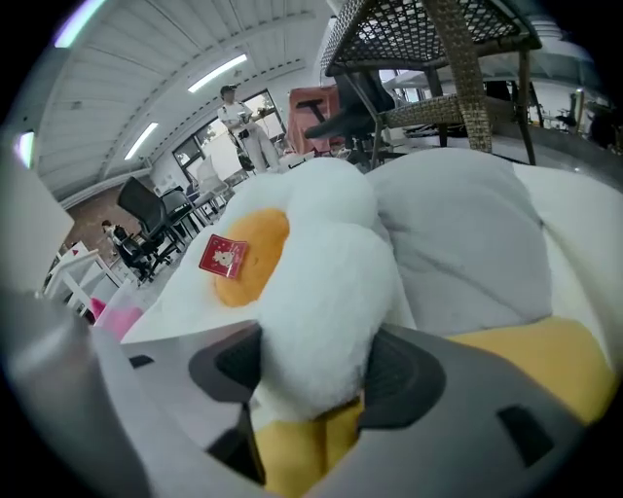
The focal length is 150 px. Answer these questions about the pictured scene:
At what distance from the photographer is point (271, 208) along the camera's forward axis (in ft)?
0.608

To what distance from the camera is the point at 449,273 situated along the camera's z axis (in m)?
0.112

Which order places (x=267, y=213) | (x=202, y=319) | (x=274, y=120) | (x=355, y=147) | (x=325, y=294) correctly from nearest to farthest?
(x=325, y=294) < (x=202, y=319) < (x=267, y=213) < (x=355, y=147) < (x=274, y=120)

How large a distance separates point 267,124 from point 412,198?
5.261 meters

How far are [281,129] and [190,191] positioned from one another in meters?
3.343

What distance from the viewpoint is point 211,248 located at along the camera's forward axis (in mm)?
141

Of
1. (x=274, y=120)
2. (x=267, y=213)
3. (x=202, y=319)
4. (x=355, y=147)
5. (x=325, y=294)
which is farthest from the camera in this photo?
(x=274, y=120)

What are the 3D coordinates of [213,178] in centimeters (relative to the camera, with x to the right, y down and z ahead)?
(-131.2, -94.3, 152.7)

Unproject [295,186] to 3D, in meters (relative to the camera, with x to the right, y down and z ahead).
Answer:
(-0.027, -0.084, 0.175)

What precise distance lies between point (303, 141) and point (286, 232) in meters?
1.639

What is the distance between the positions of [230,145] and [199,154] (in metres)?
1.160

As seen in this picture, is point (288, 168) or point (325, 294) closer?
point (325, 294)

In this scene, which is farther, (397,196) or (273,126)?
(273,126)

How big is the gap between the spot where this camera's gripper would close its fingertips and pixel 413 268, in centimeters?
11.7

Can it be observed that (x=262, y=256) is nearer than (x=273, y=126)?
Yes

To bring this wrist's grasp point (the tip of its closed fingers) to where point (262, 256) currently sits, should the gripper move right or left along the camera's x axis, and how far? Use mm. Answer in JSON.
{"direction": "left", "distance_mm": 48}

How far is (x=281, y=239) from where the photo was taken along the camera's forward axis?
15.2cm

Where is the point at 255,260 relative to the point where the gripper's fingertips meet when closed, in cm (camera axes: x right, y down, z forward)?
(-5.4, -4.6, 3.3)

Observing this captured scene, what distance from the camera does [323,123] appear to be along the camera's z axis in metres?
0.711

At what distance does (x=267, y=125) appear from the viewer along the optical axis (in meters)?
3.484

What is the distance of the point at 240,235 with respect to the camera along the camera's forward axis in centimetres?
15.5

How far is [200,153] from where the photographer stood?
3.484 meters

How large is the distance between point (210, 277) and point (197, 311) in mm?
46

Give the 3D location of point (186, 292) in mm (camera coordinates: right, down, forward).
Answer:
(-170, 52, 151)

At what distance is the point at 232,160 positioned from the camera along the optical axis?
12.616 ft

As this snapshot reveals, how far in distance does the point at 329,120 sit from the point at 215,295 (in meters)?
0.975

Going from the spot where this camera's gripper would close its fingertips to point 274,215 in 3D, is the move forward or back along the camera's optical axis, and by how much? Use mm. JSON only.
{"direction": "forward", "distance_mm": 66}
